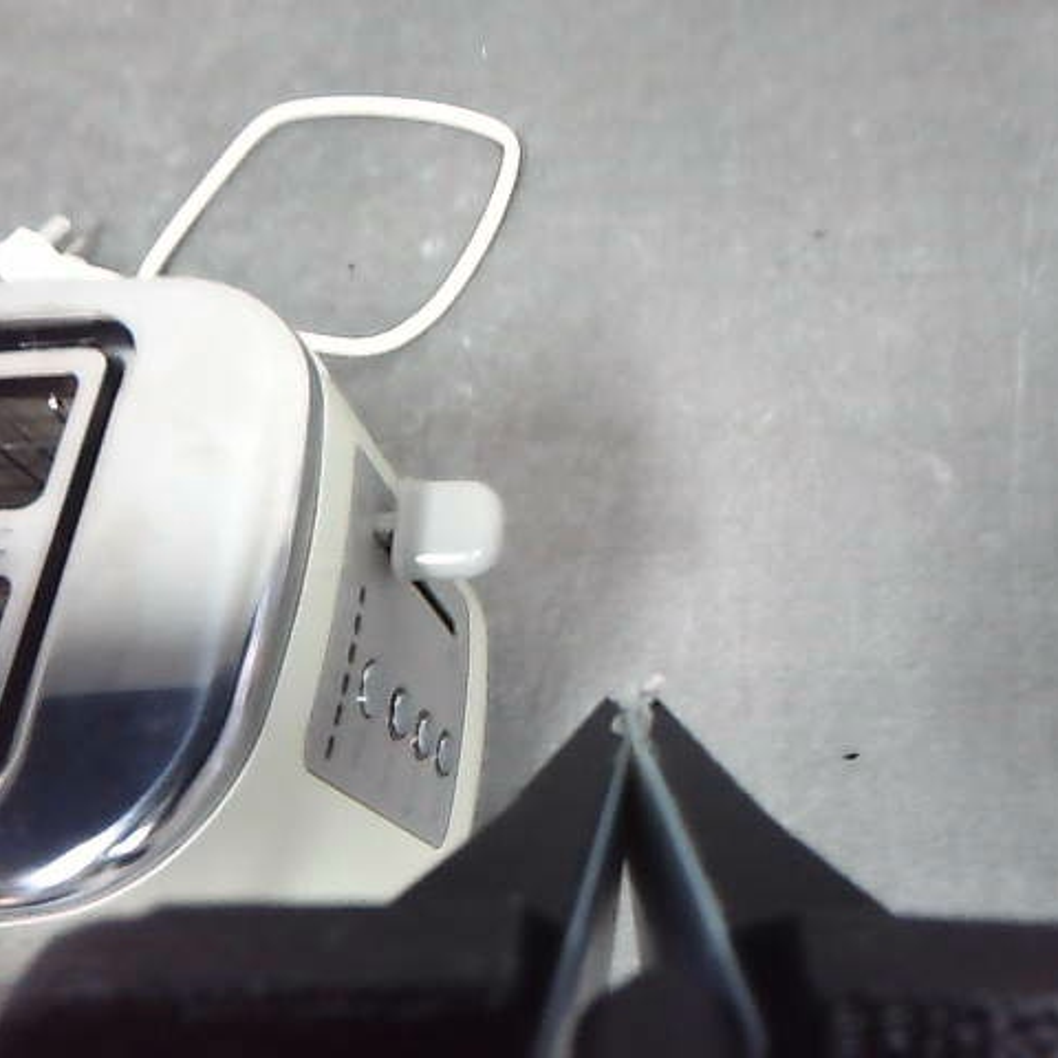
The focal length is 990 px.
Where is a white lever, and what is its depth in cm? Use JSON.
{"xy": [448, 532], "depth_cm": 26.2}
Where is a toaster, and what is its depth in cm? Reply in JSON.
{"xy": [126, 640], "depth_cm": 20.2}
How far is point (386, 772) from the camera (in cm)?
26.3
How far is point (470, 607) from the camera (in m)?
0.35
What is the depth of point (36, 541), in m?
0.21
